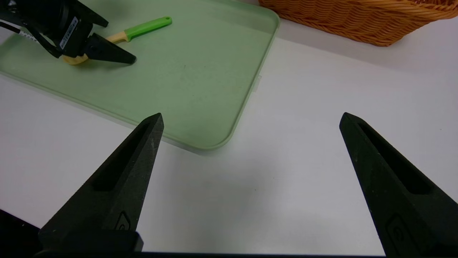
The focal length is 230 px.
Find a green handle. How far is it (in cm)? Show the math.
Location: (137, 30)
Edge pixels: (126, 35), (171, 18)
Apparent size = √((171 - 126)² + (35 - 18)²) = 48 px
Actual size ≈ 7.6 cm
Depth = focal length × actual size / apparent size = 230 × 7.6 / 48 = 36.4 cm
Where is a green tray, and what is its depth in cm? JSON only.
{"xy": [188, 81], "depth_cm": 33.0}
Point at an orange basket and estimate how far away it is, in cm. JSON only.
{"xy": [374, 22], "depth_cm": 31.9}
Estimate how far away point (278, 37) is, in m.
0.369
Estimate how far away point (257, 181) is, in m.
0.270
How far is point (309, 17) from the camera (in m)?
0.365
